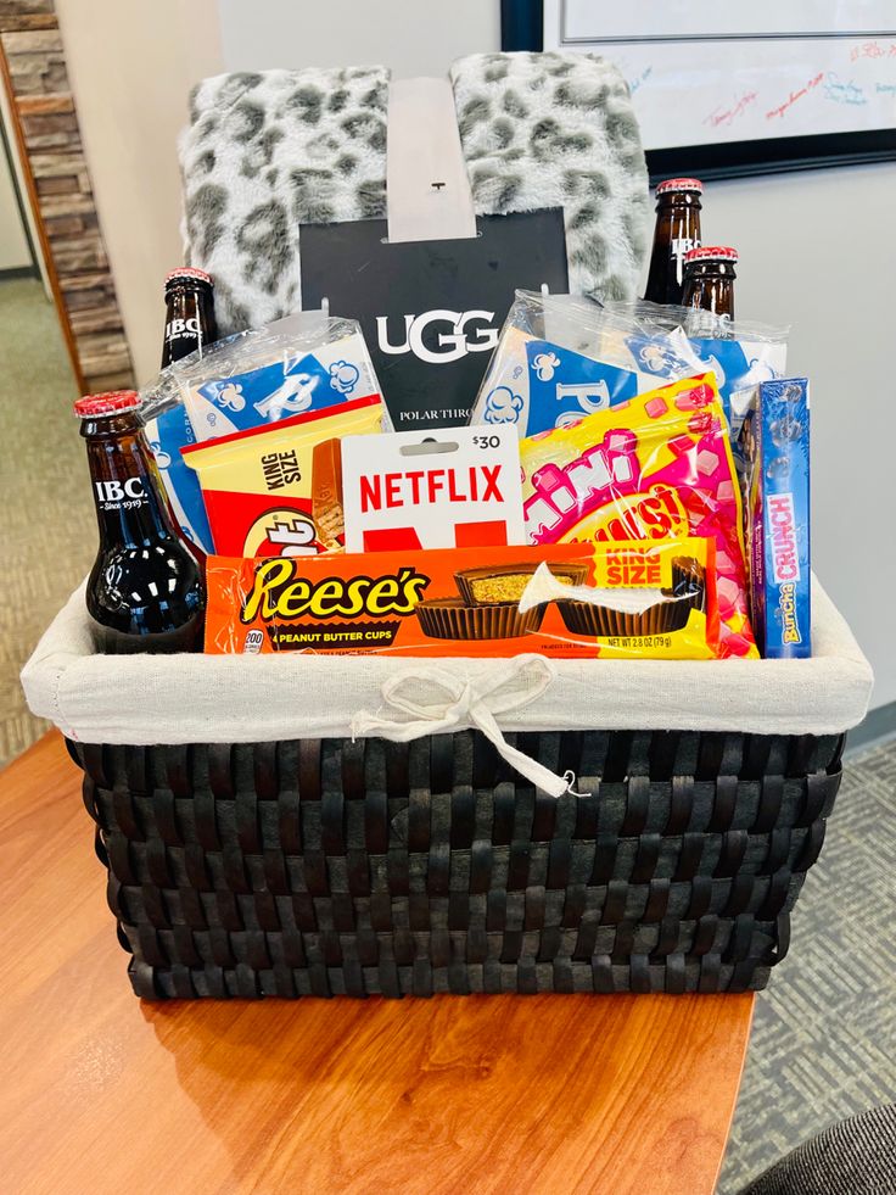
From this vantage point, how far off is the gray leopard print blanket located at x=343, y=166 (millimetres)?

719 mm

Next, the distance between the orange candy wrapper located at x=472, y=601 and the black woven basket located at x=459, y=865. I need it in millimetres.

119 mm

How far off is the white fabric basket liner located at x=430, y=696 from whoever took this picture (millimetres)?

467 mm

